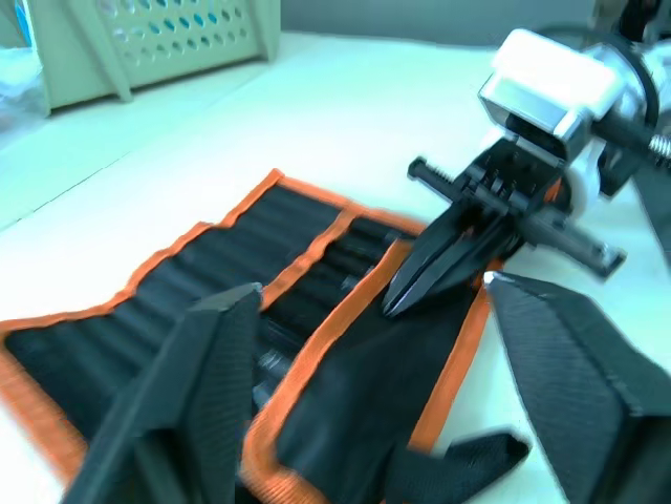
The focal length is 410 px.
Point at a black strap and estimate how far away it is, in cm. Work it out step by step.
Pixel: (420, 478)
Opposite edges: (387, 481), (519, 462)
Span in the image = √((519 − 387)² + (481 − 462)²) = 133 px
Real span ≈ 4.5 cm
Depth = focal length × real span ÷ span in the image = 410 × 4.5 ÷ 133 = 13.9 cm
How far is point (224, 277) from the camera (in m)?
0.211
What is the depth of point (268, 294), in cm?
20.1
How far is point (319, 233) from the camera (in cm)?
23.7
